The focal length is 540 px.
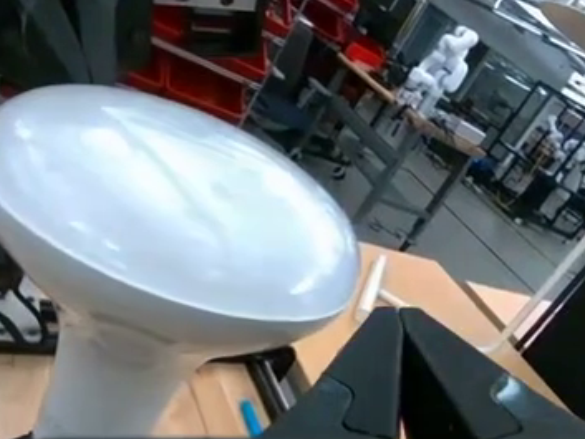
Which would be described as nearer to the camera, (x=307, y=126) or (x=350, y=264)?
(x=350, y=264)

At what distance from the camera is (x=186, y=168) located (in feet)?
0.397

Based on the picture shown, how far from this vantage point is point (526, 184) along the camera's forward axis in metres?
6.082

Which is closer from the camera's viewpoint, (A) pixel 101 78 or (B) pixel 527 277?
(A) pixel 101 78

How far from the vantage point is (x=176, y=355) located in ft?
0.338

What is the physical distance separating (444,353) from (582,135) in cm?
653.8

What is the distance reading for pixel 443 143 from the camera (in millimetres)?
3447

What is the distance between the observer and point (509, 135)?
6.014 metres

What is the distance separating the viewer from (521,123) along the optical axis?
232.84 inches

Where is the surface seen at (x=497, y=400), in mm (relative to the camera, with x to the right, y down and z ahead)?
(25, 22, 62)

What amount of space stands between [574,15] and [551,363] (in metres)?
0.848

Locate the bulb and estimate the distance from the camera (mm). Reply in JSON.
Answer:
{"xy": [159, 214], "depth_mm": 106}

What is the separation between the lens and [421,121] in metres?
3.271

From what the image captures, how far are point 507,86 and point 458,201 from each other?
1.397 meters

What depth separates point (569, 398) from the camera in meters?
1.198

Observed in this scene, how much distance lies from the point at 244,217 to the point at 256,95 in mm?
3573

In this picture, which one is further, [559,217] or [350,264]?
[559,217]

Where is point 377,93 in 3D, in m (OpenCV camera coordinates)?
(0.582, -0.856, 3.601)
